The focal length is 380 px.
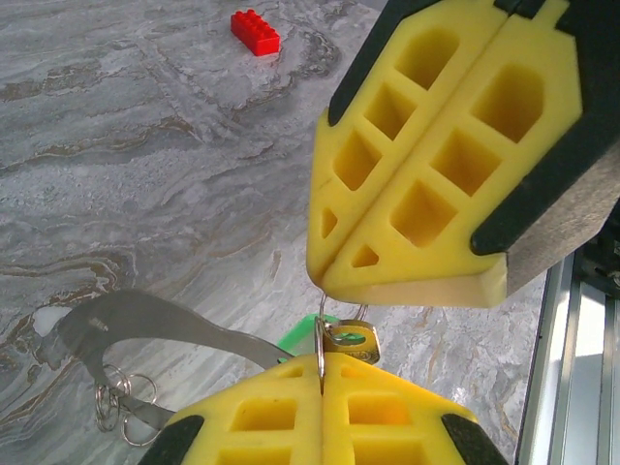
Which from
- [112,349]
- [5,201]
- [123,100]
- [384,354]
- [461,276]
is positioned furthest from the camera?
[123,100]

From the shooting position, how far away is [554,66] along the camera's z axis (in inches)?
2.23

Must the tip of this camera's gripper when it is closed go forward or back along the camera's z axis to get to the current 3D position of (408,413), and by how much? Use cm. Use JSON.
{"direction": "back", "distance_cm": 2.7}

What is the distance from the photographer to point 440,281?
0.067 m

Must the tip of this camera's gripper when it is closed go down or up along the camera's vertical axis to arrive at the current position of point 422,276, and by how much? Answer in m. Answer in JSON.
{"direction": "up", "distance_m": 0.027}

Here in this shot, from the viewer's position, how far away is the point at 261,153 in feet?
1.151

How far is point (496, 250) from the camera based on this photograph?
6.0cm

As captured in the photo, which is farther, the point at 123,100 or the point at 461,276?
the point at 123,100

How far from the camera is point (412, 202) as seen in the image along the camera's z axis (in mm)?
74

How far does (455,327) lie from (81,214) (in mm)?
290

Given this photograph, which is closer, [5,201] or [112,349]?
[112,349]

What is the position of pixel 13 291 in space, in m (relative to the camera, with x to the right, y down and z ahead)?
(-0.194, 0.037, 0.242)

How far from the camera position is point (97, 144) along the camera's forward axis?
0.325 m

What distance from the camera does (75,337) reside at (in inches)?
9.11

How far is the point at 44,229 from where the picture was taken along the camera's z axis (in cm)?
27.1

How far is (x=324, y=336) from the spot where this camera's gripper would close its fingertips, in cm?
1.0

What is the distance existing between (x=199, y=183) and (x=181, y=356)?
5.73 inches

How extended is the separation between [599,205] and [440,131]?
3.2 cm

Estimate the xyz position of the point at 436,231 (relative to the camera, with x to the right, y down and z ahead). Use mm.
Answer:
(24, 0, 76)

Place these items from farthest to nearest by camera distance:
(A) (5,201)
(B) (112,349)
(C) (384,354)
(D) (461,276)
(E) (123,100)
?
1. (E) (123,100)
2. (A) (5,201)
3. (C) (384,354)
4. (B) (112,349)
5. (D) (461,276)

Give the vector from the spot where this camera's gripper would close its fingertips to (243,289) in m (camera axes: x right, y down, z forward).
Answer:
(-0.052, 0.005, 0.176)

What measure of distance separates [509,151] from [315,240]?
0.042 metres

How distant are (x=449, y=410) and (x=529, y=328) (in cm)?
26.7

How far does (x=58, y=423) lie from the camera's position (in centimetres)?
20.4

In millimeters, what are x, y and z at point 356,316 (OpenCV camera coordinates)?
(28, 54, 249)

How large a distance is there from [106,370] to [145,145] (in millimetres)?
195

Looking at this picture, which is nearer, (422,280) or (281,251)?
(422,280)
